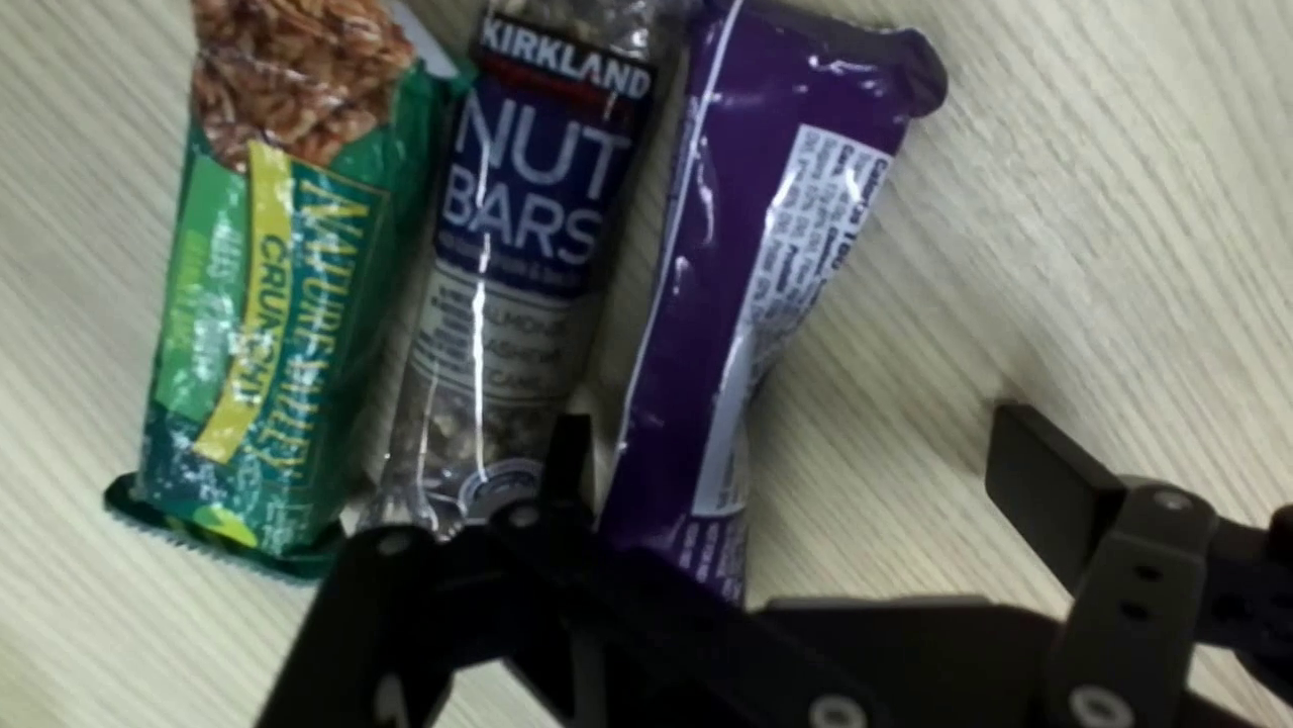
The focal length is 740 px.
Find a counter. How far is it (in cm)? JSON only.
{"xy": [1091, 253], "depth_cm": 14.6}
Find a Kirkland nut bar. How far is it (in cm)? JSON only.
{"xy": [515, 273], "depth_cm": 13.4}
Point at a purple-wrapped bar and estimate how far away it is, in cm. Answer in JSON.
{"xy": [706, 283], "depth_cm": 12.9}
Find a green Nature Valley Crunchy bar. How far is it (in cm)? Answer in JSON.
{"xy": [292, 334], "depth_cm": 13.5}
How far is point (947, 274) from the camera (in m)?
0.149
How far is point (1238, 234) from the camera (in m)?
0.143
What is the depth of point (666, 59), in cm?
13.0
